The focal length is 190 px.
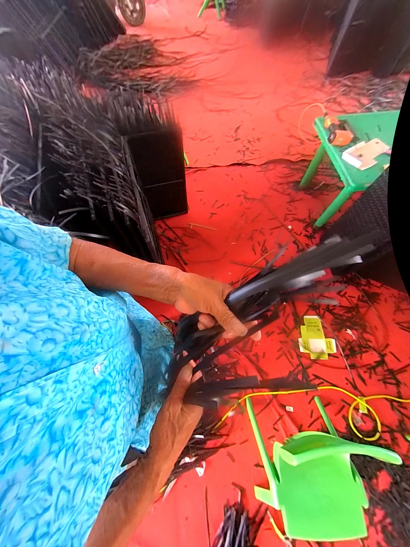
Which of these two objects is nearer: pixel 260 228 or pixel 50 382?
pixel 50 382

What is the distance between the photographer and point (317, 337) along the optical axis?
3.683ft

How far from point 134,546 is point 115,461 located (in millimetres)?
1144

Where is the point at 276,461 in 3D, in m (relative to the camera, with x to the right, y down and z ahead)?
(0.261, 0.682, 0.703)

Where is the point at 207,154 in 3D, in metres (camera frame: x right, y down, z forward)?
(0.024, -1.102, 1.793)

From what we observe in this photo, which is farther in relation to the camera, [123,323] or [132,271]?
[132,271]

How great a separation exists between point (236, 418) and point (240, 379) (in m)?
0.193

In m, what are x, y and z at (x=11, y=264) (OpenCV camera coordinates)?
(-0.180, -0.008, 0.180)

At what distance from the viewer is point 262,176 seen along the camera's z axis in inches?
65.53

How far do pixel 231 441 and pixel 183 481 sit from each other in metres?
0.262

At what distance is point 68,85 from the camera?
0.960 meters

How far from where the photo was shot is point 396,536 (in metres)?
0.808

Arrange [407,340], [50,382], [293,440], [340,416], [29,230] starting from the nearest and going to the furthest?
[50,382] < [29,230] < [293,440] < [340,416] < [407,340]

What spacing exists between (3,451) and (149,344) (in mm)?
216

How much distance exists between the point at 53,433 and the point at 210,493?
1.127 meters

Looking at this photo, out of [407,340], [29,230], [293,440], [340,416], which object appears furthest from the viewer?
[407,340]

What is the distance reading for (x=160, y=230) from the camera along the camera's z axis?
1.460 m

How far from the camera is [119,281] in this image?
27.8 centimetres

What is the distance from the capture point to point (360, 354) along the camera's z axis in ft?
3.584

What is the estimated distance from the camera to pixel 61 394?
156 mm

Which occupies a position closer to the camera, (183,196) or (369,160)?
(369,160)

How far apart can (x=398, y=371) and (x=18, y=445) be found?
5.097 ft

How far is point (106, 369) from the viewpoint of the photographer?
207 mm
